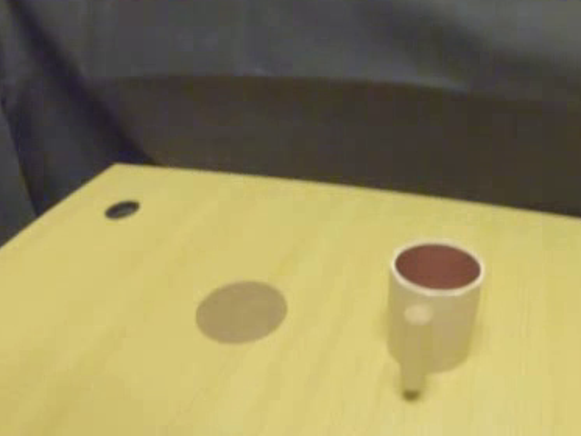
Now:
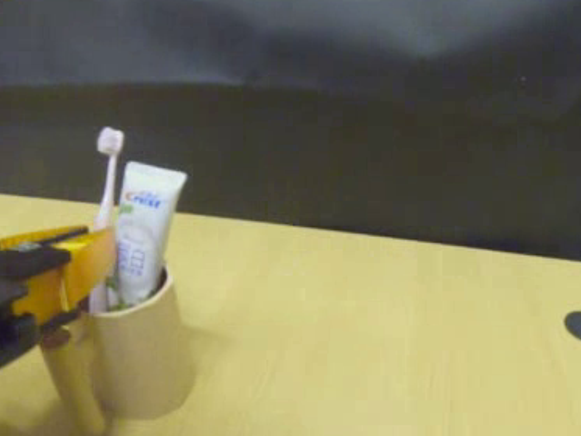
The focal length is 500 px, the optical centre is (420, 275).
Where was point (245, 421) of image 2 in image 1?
[523, 365]
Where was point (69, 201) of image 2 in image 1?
[287, 180]
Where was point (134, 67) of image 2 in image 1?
[361, 67]
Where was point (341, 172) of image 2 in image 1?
[548, 165]
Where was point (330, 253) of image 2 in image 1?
[538, 232]
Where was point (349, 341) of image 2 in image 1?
[577, 305]
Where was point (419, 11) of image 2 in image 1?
out of view
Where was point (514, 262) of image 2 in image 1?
out of view
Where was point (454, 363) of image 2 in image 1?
out of view
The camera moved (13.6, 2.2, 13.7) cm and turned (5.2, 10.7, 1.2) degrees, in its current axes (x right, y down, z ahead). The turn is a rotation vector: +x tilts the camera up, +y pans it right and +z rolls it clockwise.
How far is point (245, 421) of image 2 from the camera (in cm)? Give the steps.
Match in image 1: (523, 365)
Lens distortion: too large to triangulate
Estimated depth ≈ 32.4 cm
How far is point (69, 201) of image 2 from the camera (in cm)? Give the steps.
Match in image 1: (287, 180)
Lens distortion: too large to triangulate
Estimated depth ≈ 57.8 cm
